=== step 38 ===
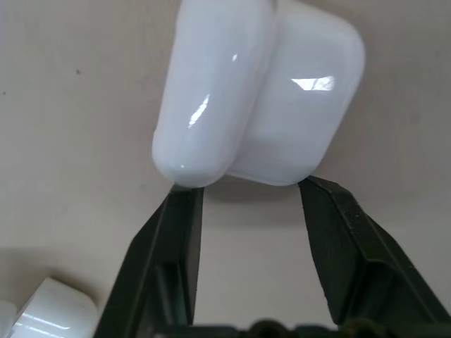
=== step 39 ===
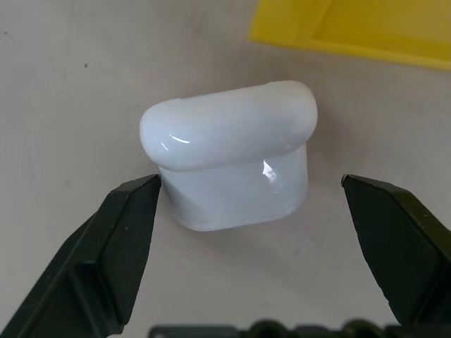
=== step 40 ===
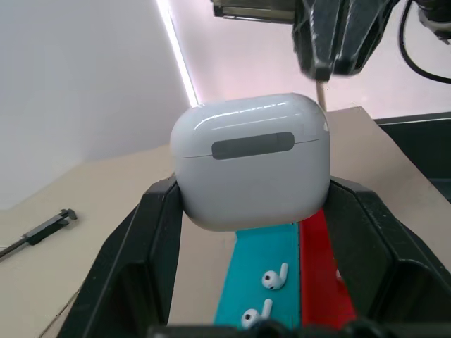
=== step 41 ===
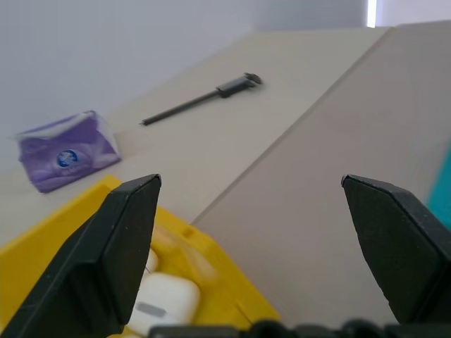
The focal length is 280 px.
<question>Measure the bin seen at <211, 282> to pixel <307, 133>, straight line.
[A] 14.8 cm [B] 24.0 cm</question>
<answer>B</answer>
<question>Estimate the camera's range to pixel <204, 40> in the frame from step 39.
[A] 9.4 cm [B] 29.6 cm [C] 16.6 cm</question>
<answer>A</answer>
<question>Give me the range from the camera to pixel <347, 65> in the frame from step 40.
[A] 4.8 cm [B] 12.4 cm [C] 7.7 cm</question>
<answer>C</answer>
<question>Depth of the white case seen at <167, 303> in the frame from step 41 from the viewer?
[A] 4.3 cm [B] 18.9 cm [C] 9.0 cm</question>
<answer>B</answer>
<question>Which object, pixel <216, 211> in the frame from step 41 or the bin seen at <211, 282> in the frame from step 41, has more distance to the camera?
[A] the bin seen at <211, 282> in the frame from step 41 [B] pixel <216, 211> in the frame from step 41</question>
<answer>B</answer>
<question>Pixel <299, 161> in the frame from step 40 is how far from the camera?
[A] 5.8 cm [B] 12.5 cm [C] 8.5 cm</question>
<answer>C</answer>
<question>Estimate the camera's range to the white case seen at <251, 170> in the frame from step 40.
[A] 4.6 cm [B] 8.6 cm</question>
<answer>B</answer>
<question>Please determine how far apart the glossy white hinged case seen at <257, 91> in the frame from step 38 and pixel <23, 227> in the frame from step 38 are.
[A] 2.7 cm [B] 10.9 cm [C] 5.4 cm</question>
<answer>B</answer>
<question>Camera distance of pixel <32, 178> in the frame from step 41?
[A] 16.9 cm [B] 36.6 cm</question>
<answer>B</answer>
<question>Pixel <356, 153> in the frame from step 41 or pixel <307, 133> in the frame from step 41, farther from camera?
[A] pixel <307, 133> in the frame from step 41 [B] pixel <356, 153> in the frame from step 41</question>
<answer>A</answer>
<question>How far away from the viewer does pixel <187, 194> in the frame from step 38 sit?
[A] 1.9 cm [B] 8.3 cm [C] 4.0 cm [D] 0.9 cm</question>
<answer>B</answer>
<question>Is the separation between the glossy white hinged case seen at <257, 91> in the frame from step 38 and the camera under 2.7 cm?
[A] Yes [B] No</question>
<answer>B</answer>
